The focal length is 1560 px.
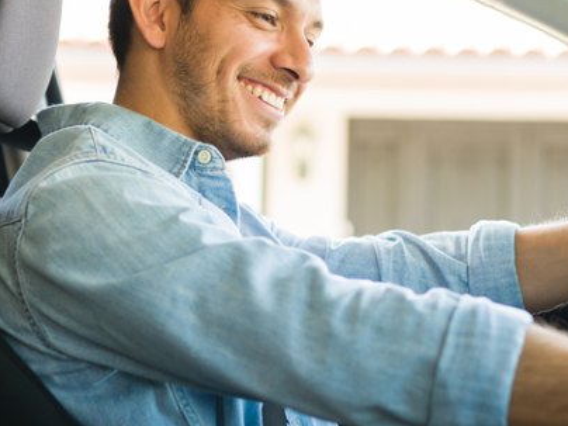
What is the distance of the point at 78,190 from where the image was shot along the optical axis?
1.37 meters

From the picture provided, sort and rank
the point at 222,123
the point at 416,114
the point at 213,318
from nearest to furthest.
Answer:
the point at 213,318 → the point at 222,123 → the point at 416,114

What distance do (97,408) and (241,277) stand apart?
0.21m

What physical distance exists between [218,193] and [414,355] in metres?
0.50

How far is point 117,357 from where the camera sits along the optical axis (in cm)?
134

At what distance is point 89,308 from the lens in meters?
1.31

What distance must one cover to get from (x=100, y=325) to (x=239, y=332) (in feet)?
0.49

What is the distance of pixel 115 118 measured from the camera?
5.30 feet

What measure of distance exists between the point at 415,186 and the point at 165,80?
21.2 ft

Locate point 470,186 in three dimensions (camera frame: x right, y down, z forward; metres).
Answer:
(0.97, -0.14, 8.12)

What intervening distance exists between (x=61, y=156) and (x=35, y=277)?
0.17 meters

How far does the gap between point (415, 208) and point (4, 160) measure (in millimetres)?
5672

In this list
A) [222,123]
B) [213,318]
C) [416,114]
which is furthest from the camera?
[416,114]

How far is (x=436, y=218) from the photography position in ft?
26.5

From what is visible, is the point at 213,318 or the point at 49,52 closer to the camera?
the point at 213,318

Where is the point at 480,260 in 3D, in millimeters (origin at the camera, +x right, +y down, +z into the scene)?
(246, 60, 1949)

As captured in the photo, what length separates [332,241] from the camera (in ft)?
6.58

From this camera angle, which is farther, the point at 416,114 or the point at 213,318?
the point at 416,114

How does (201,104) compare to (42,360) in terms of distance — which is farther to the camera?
(201,104)

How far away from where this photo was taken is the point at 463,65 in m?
7.40

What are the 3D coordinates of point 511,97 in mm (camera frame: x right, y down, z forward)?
(1123, -571, 7703)

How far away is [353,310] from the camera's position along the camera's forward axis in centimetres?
119

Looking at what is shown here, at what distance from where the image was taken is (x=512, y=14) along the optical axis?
7.45 ft
